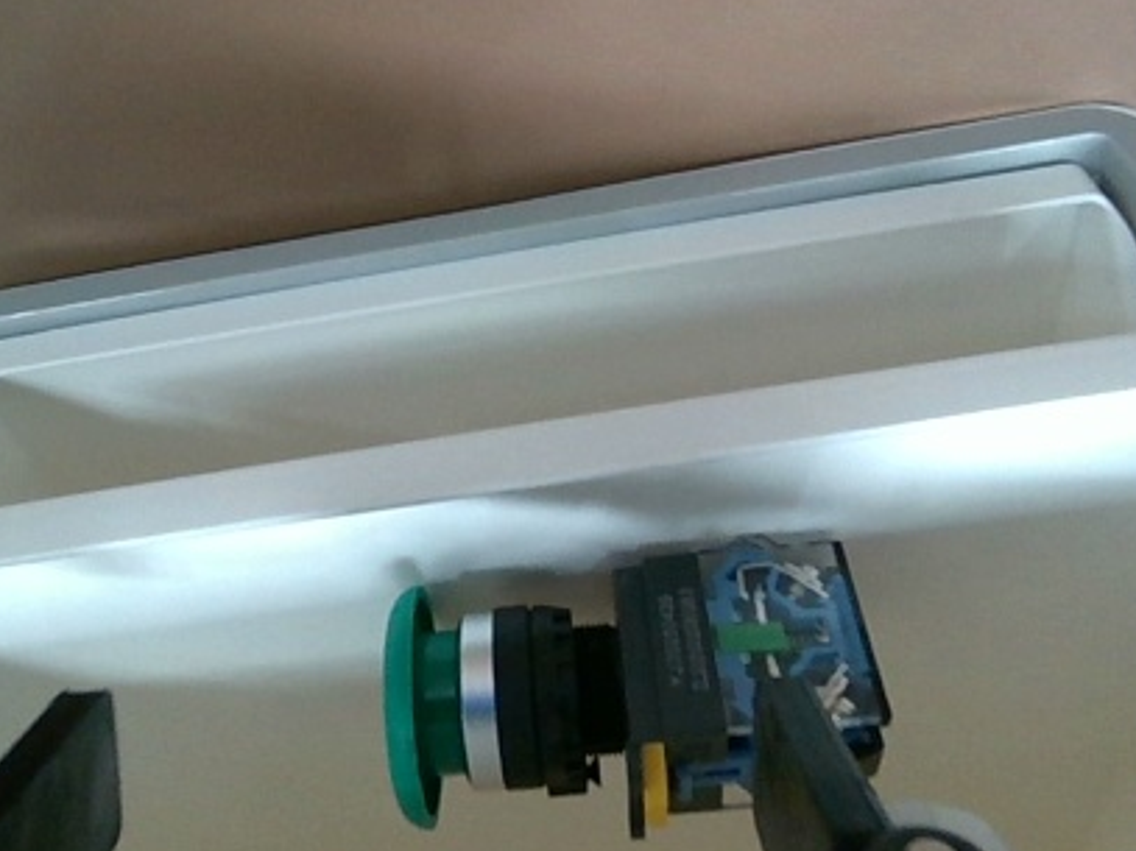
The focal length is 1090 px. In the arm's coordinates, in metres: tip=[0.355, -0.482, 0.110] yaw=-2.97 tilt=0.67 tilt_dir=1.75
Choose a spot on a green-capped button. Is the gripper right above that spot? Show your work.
Green-capped button: pixel (531, 696)
Going straight down, the gripper lands at: (443, 682)
Offset right in the image ≈ 0.014 m
Offset up in the image ≈ 0.001 m
Image right, in the arm's axes = (cos(yaw), sin(yaw)) = (cos(-2.97), sin(-2.97)) = (-0.985, -0.171)
Image up, in the arm's axes = (-sin(yaw), cos(yaw)) = (0.171, -0.985)
Move = offset right · image right + offset up · image up = 0.014 · (-0.985, -0.171) + 0.001 · (0.171, -0.985) = (-0.014, -0.003) m
Goal = tip + move = (0.355, -0.482) + (-0.014, -0.003) = (0.341, -0.485) m
Distance to move = √((-0.014)² + (-0.003)²) = 0.014 m
Lined up (within 0.02 m)? 0.014 < 0.02, so yes
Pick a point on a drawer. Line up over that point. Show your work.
Drawer: pixel (1006, 453)
Going straight down, the gripper lands at: (443, 682)
Offset right in the image ≈ 0.086 m
Offset up in the image ≈ 0.029 m
Image right, in the arm's axes = (cos(yaw), sin(yaw)) = (cos(-2.97), sin(-2.97)) = (-0.985, -0.171)
Image up, in the arm's axes = (-sin(yaw), cos(yaw)) = (0.171, -0.985)
Move = offset right · image right + offset up · image up = 0.086 · (-0.985, -0.171) + 0.029 · (0.171, -0.985) = (-0.080, -0.043) m
Goal = tip + move = (0.355, -0.482) + (-0.080, -0.043) = (0.275, -0.525) m
Distance to move = √((-0.080)² + (-0.043)²) = 0.091 m
Lined up already (within 0.02 m)? 0.091 ≥ 0.02, so no
